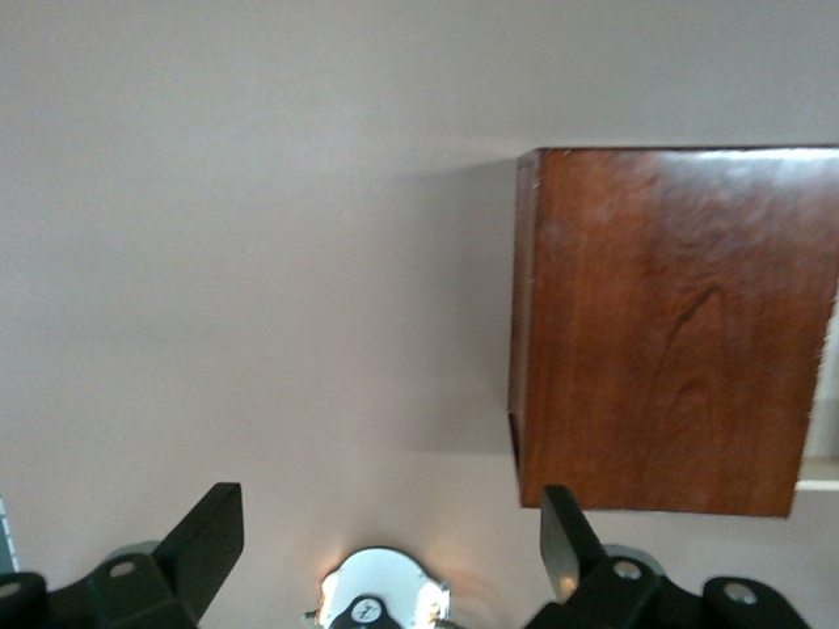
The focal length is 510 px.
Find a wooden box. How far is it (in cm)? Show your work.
Pixel: (677, 269)
Endpoints: (667, 510), (680, 150)
Size in the image = √((680 − 667)² + (510 − 150)²) = 360 px
Real size ≈ 33.6 cm
Depth = focal length × real size ÷ size in the image = 510 × 33.6 ÷ 360 = 47.6 cm
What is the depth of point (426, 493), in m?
0.759
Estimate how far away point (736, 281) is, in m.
0.432
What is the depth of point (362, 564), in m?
0.779
